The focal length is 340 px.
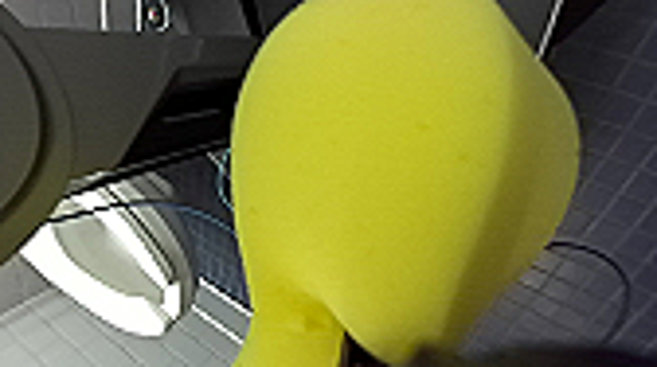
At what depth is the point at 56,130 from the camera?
0.136 m

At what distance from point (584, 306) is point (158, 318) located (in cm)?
90.6

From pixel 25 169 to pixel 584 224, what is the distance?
31.94 inches

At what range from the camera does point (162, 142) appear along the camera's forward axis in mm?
227

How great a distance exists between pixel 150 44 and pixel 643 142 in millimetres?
746

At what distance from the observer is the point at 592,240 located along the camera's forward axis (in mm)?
650

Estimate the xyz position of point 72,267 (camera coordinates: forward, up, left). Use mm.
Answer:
(837, -200, 609)

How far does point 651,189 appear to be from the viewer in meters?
0.588

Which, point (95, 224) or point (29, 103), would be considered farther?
point (95, 224)

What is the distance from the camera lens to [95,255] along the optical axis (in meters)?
0.854

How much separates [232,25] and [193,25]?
3.31 inches

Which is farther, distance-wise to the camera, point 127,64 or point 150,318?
point 150,318

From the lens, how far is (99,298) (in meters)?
0.839

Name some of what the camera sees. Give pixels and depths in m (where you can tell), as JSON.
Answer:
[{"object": "dark tiled floor", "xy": [604, 177], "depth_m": 0.611}, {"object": "yellow sponge", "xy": [393, 177]}]

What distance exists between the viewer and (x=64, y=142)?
139 mm

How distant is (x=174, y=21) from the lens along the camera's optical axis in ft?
1.883

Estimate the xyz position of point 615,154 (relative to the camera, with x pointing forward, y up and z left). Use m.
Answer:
(0.593, 0.057, -0.520)
